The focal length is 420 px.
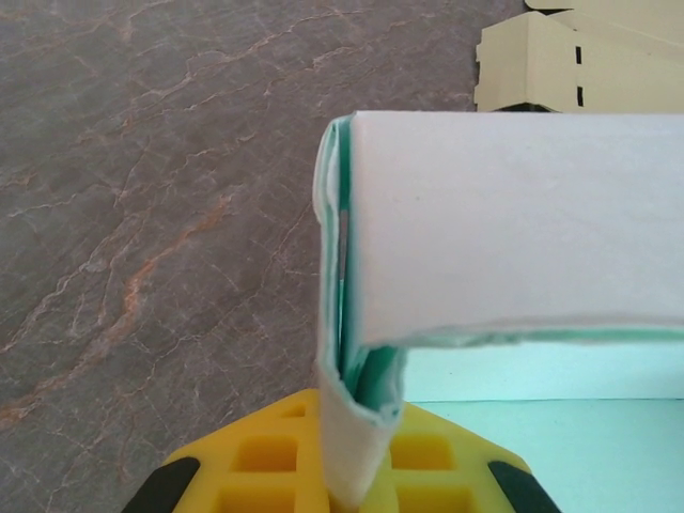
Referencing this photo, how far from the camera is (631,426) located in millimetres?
131

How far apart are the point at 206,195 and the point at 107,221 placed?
5.8 cm

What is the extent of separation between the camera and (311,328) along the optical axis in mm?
239

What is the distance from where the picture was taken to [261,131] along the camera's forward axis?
0.942 ft

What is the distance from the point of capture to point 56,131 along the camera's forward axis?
258 mm

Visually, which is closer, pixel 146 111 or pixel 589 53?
pixel 146 111

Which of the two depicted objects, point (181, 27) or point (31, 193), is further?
point (181, 27)

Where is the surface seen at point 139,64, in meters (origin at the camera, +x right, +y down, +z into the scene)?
(-0.138, -0.134, 0.291)

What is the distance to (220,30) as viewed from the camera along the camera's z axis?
31.8cm

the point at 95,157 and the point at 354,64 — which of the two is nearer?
the point at 95,157

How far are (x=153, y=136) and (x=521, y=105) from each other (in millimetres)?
259

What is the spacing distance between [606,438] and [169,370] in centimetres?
19.1

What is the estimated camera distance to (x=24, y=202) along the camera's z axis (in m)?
0.24

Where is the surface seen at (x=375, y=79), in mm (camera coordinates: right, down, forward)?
(30, -139, 327)

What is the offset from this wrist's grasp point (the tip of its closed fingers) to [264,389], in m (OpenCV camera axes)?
(-0.039, 0.035, 0.128)

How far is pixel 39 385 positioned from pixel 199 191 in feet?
0.43

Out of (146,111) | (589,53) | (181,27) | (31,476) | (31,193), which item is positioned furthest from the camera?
(589,53)

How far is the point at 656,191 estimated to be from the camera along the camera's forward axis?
0.06 m

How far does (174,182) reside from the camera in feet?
0.85

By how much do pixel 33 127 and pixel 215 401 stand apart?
0.20 metres

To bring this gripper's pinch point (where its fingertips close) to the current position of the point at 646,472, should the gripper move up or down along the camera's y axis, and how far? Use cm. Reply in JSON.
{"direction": "down", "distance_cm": 3.0}

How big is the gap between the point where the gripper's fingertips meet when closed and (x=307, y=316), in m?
0.15

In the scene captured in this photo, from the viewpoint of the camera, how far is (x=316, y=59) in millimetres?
325

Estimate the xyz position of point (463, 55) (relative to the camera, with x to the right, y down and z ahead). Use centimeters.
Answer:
(10.9, -17.4, 35.9)

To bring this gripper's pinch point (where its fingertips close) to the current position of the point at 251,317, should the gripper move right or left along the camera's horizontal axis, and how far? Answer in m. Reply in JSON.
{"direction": "left", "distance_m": 0.049}

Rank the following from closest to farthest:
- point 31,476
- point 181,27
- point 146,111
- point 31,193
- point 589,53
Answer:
point 31,476 → point 31,193 → point 146,111 → point 181,27 → point 589,53

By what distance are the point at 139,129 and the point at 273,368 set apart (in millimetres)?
175
